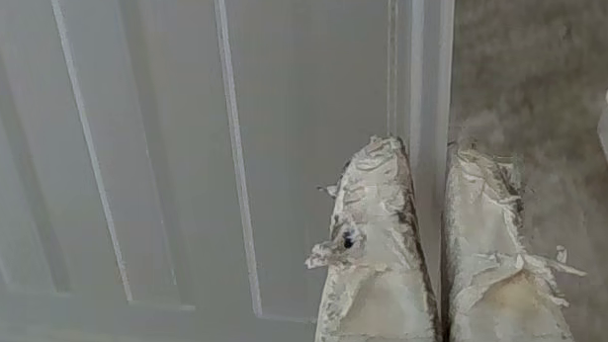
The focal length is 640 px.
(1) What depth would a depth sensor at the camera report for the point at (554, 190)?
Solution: 65.1cm
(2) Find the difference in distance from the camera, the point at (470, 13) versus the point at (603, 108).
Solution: 11.4cm
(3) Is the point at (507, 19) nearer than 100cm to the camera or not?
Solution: Yep
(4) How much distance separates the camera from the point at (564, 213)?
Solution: 64.2cm
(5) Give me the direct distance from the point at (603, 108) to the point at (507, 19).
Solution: 16.4cm
